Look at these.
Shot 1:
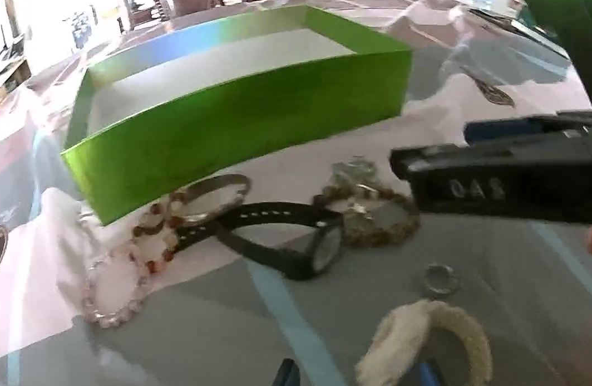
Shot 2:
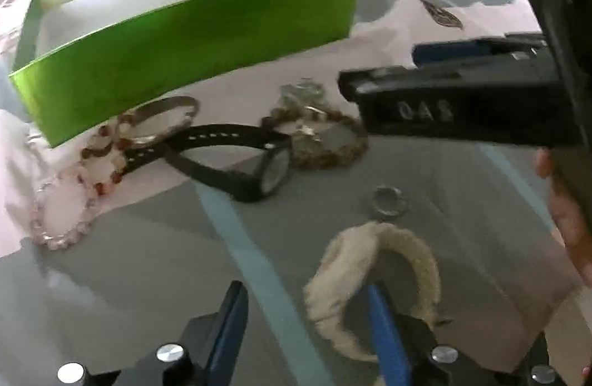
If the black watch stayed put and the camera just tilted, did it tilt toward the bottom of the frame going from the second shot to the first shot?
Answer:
no
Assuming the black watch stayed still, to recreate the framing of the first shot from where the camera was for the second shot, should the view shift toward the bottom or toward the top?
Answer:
toward the top
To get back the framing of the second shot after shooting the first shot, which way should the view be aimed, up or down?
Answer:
down
